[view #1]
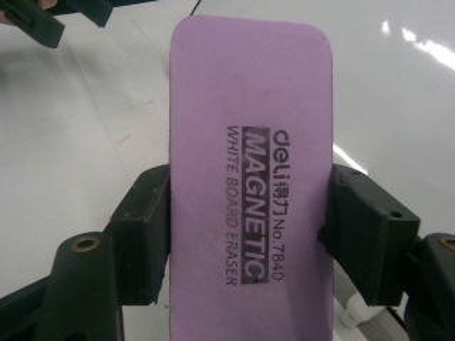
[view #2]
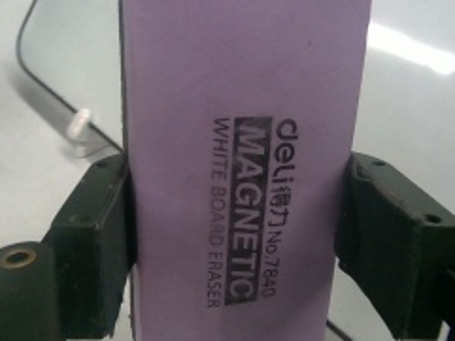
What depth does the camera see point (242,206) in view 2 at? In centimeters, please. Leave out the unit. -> 8.8
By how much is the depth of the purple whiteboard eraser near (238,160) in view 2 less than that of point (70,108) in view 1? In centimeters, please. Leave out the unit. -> 21.4
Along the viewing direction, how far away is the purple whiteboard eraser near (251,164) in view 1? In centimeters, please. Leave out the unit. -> 9.0
